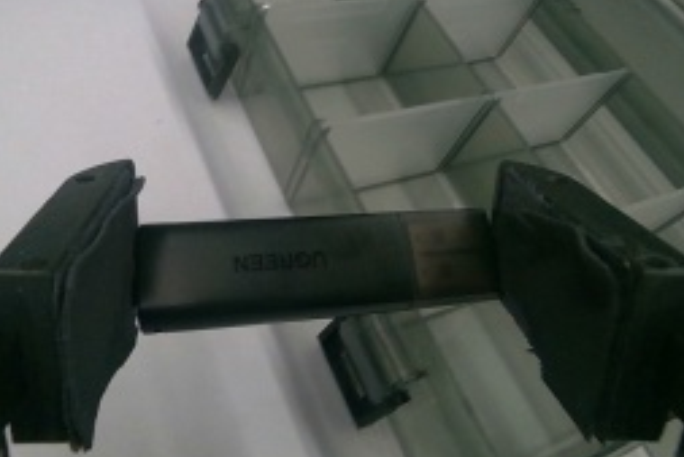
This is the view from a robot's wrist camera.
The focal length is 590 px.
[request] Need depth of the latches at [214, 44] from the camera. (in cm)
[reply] The latches at [214, 44] sits about 20.0cm away.
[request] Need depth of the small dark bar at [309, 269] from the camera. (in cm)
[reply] The small dark bar at [309, 269] sits about 8.3cm away.
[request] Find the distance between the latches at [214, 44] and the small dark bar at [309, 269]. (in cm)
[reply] Best guess: 13.1cm.
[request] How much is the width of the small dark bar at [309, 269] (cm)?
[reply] roughly 1.5cm
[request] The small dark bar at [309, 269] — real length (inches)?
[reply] Estimated 2.1in.
